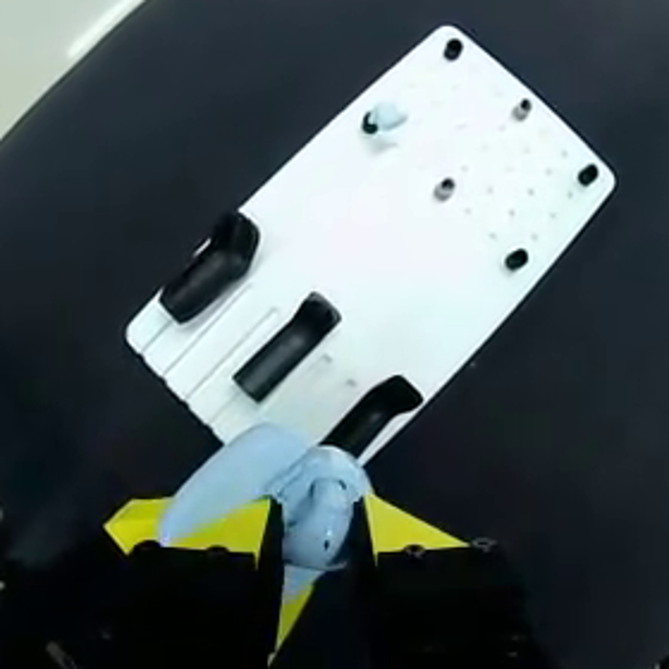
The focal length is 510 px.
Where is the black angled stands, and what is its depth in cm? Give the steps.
Pixel: (295, 345)
Endpoints: (245, 393), (328, 304)
Apparent size = sqrt((328 - 245)^2 + (393 - 304)^2) = 122 px
Actual size ≈ 6.5 cm
Depth = focal length * actual size / apparent size = 510 * 6.5 / 122 = 27.2 cm
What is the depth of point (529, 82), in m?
0.304
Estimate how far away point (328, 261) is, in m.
0.292
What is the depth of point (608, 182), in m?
0.295
